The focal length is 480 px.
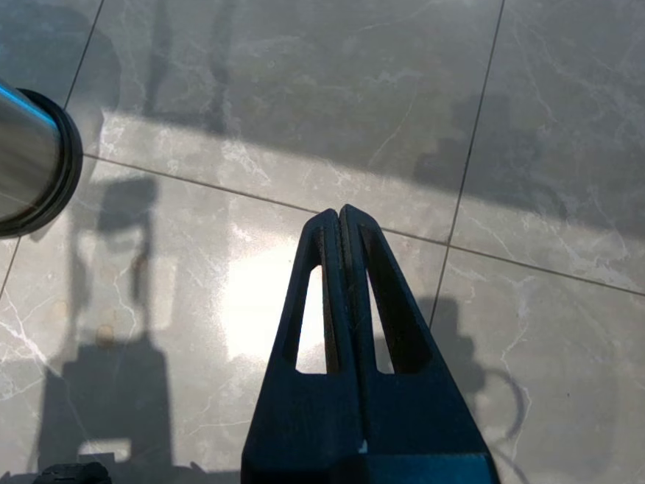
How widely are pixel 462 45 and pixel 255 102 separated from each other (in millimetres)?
308

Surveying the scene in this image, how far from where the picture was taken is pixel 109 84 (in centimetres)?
68.8

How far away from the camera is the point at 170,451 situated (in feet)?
2.012

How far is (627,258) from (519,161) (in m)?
0.187

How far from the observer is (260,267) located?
2.117 feet

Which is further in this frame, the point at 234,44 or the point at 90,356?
the point at 234,44

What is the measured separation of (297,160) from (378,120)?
127mm

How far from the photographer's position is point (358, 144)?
2.187 ft

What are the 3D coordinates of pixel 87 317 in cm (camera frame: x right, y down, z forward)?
(-32.6, 10.5, 64.2)

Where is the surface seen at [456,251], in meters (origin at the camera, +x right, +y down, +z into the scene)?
(0.178, 0.014, 0.638)

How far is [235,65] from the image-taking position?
687 millimetres

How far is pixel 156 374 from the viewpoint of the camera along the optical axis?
0.629m

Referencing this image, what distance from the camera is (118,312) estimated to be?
25.27 inches

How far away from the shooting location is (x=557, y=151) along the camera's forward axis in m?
0.654

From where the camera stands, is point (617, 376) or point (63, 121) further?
point (63, 121)

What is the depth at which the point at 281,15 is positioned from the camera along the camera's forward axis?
69.6 cm

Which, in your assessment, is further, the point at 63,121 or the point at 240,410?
the point at 63,121

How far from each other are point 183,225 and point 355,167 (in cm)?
25.3

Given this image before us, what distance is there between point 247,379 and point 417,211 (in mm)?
321

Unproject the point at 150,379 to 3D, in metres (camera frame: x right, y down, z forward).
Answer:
(-0.233, 0.187, 0.628)

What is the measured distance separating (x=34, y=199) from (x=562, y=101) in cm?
74.1
